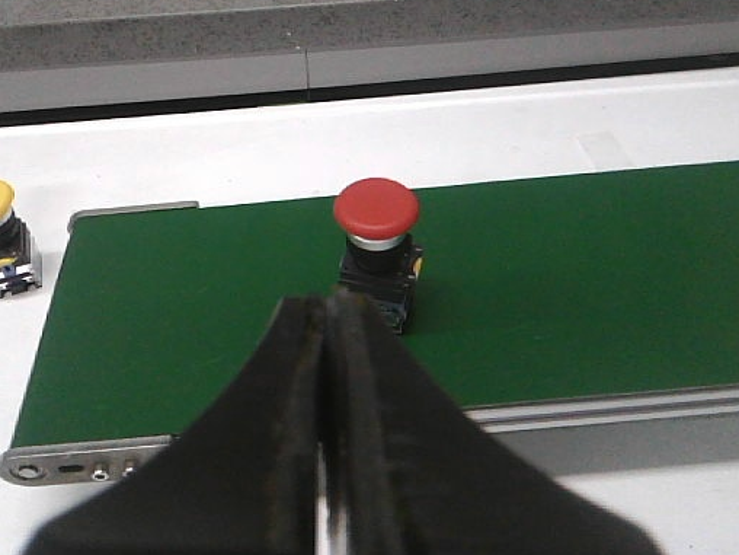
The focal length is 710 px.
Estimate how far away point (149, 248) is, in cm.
41.1
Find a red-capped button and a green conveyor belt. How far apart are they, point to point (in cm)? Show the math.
Red-capped button: pixel (376, 210), depth ≈ 31.8 cm
Green conveyor belt: pixel (634, 280), depth ≈ 37.4 cm
Offset across the image ≈ 14.4 cm
Depth offset = 37.4 - 31.8 = 5.6 cm
Distance = √(offset across the image² + depth offset²) = √(14.4² + 5.6²) = 15.5 cm
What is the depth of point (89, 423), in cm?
33.2
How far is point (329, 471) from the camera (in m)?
0.096
